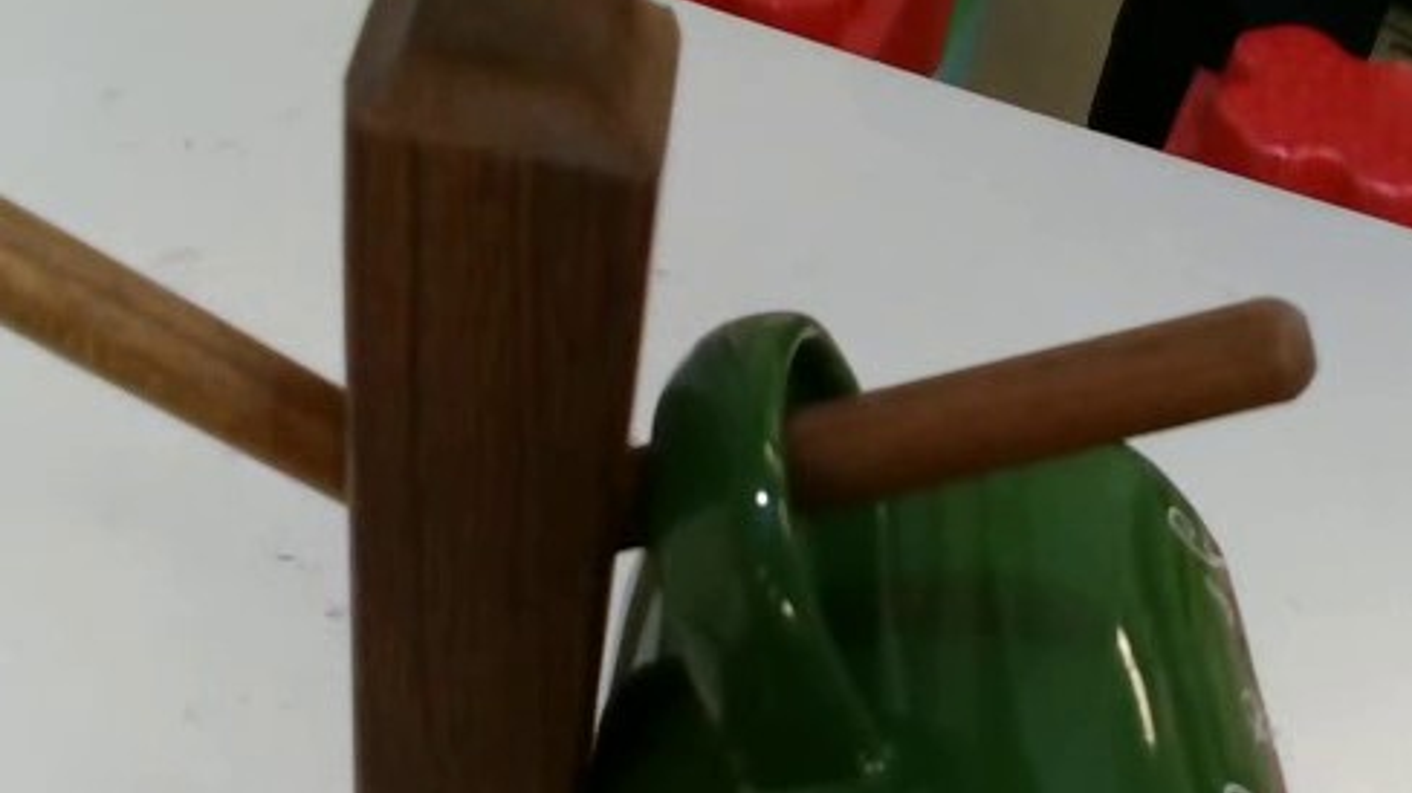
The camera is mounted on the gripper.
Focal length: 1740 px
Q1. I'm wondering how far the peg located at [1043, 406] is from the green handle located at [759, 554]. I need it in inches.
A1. About 1.1in apart.

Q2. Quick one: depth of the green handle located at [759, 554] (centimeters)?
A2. I'd estimate 14.6cm.

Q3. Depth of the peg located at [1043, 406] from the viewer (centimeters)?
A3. About 14.6cm from the camera.

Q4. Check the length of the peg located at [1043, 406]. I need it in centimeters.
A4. About 4.5cm.

